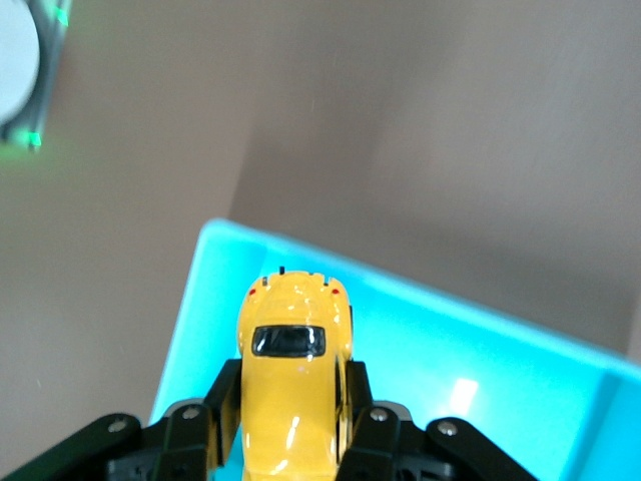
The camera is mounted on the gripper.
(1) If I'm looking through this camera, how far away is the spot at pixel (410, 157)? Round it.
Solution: 12 in
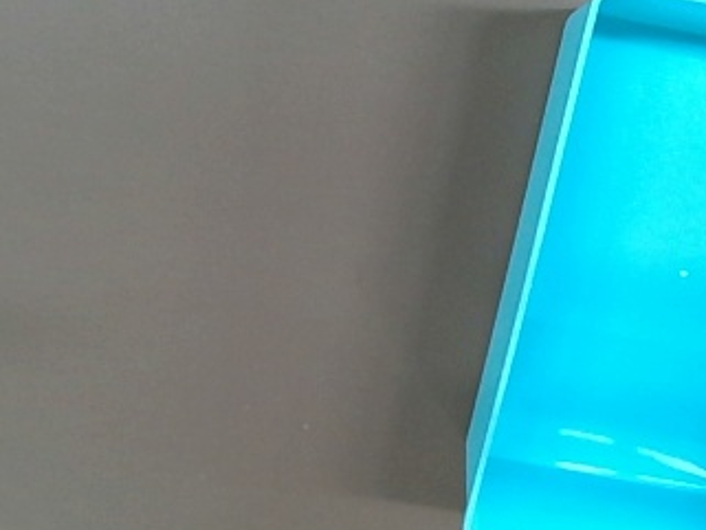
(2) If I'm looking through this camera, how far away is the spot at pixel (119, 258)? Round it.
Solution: 22 in
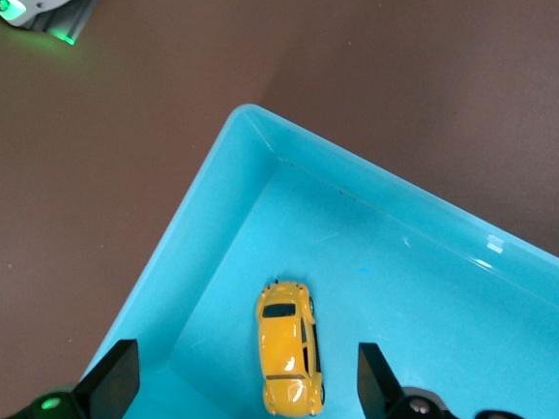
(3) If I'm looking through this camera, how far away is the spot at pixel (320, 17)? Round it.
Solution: 13 in
